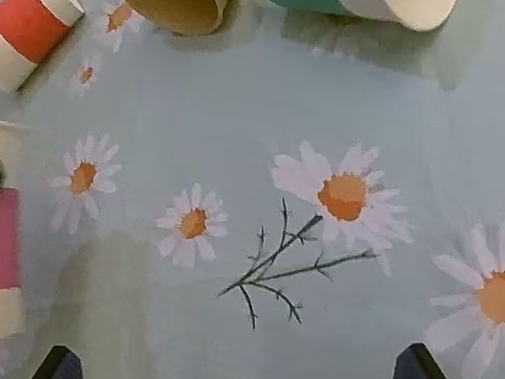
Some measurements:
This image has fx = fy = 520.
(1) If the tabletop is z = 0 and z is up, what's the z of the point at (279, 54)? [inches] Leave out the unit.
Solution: 0.0
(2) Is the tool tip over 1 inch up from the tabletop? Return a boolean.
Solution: True
